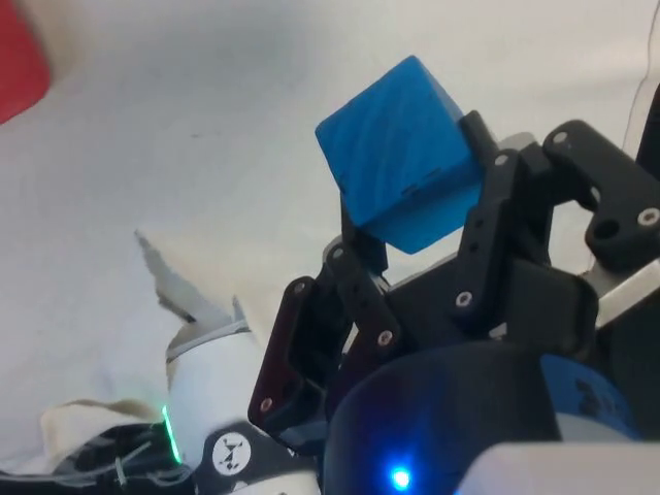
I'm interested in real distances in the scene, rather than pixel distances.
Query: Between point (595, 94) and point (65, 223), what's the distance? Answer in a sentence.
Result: Point (65, 223) lies at a distance from point (595, 94) of about 40.7 centimeters.
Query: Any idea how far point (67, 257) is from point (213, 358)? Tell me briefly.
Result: From point (67, 257) to point (213, 358) it is 19.2 centimeters.
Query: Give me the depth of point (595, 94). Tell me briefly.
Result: The camera is separated from point (595, 94) by 49.5 centimeters.
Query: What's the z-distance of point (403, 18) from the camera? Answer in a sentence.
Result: The distance from the camera to point (403, 18) comes out to 37.5 centimeters.
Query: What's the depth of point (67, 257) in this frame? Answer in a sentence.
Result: The distance from the camera to point (67, 257) comes out to 46.6 centimeters.
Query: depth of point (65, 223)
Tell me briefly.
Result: The camera sees point (65, 223) at a depth of 43.4 centimeters.
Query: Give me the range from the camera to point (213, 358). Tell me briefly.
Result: Point (213, 358) has a depth from the camera of 61.1 centimeters.
